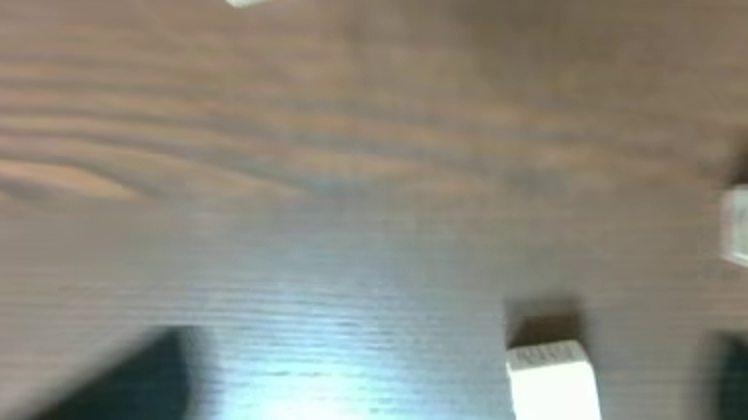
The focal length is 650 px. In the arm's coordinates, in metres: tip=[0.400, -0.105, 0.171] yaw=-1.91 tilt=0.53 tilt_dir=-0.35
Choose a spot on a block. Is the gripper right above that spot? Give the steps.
Block: pixel (551, 369)
Where the gripper would land: (439, 240)
Offset right in the image ≈ 0.043 m
Offset up in the image ≈ -0.045 m
Image right, in the arm's axes = (cos(yaw), sin(yaw)) = (cos(-1.91), sin(-1.91)) = (-0.333, -0.943)
Image up, in the arm's axes = (-sin(yaw), cos(yaw)) = (0.943, -0.333)
Move = offset right · image right + offset up · image up = 0.043 · (-0.333, -0.943) + (-0.045) · (0.943, -0.333) = (-0.057, -0.026) m
Goal = tip + move = (0.400, -0.105) + (-0.057, -0.026) = (0.343, -0.131) m
Distance to move = √((-0.057)² + (-0.026)²) = 0.063 m
Lined up (within 0.02 m)? 0.063 ≥ 0.02, so no
